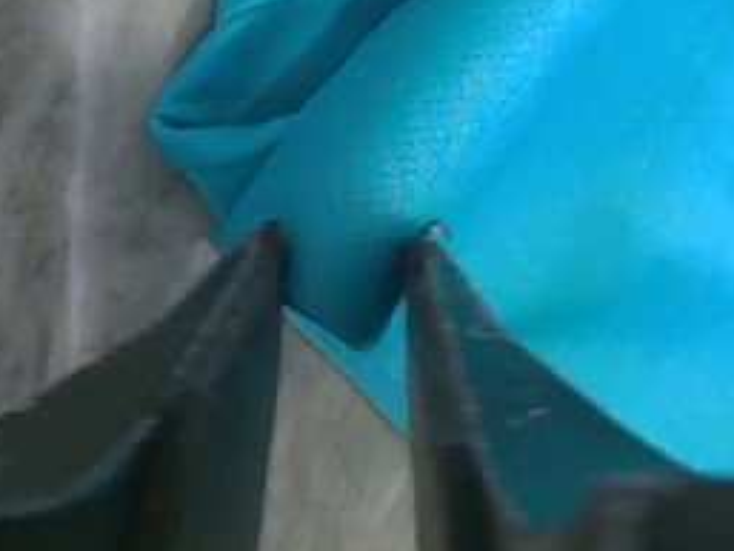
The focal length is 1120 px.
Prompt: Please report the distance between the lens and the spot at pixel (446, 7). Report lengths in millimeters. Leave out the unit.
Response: 152

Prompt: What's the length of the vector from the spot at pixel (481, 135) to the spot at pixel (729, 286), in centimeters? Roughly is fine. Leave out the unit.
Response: 8

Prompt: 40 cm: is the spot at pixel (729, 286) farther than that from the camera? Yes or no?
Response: no

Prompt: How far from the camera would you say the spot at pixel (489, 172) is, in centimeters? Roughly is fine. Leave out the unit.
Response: 16

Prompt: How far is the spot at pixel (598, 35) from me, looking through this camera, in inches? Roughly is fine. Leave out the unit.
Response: 7

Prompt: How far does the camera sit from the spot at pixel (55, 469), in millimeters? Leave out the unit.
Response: 76

